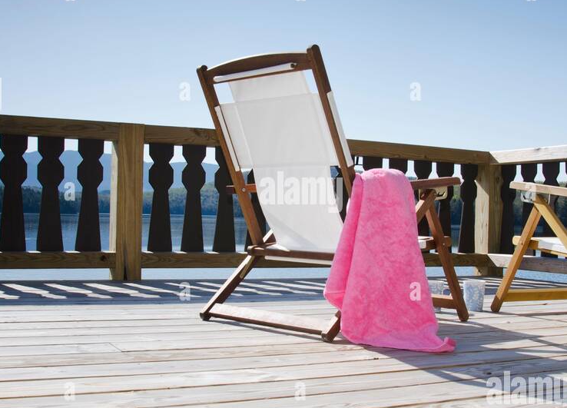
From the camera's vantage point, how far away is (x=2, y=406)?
1.52m

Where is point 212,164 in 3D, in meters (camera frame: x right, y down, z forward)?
(-0.48, -0.26, 4.62)

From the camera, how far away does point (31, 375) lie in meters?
1.84

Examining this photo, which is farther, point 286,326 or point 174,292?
point 174,292

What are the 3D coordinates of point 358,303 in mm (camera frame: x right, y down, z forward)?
(276, 364, 2468)

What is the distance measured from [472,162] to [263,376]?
12.8 ft

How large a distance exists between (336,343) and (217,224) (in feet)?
7.48

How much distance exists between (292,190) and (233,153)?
0.39 m

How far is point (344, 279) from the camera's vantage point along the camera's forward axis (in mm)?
2531

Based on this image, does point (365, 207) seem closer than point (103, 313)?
Yes

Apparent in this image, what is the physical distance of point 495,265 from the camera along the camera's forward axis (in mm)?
5345

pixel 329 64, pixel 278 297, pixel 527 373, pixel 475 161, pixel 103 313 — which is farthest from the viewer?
pixel 475 161

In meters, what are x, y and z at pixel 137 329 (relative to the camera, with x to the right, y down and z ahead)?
(-0.57, 0.49, 2.65)

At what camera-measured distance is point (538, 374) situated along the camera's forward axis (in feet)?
6.49

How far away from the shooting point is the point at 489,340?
2576 mm

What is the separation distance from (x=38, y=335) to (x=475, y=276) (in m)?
3.77

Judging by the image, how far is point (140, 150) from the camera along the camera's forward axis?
433cm

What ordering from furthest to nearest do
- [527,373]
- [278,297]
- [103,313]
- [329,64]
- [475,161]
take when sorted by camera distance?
[475,161] → [278,297] → [103,313] → [329,64] → [527,373]

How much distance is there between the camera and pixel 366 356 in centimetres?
227

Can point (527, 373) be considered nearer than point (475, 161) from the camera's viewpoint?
Yes

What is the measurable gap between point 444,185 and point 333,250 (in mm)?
519

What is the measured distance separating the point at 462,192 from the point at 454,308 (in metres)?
2.46

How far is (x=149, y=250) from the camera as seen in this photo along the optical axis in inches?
176
